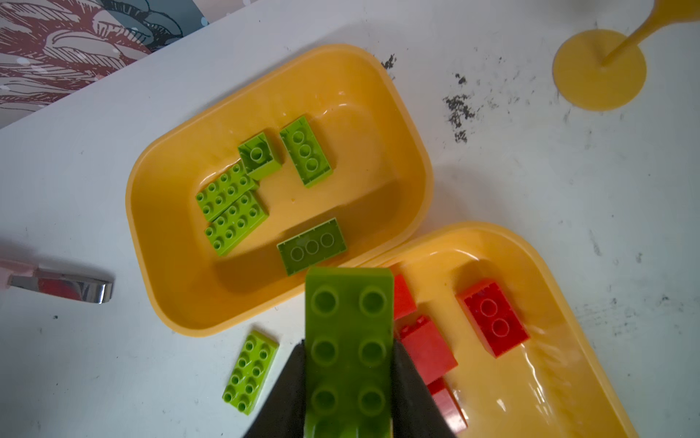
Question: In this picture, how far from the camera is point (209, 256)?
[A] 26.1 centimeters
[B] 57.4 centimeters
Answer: A

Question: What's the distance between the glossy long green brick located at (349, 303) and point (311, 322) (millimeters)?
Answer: 14 millimeters.

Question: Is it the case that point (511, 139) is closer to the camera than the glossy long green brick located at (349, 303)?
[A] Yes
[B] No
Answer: B

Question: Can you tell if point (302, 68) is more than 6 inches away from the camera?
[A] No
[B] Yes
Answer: B

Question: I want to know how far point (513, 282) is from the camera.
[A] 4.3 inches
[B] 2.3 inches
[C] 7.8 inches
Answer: C

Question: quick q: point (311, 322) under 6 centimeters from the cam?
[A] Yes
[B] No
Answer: B

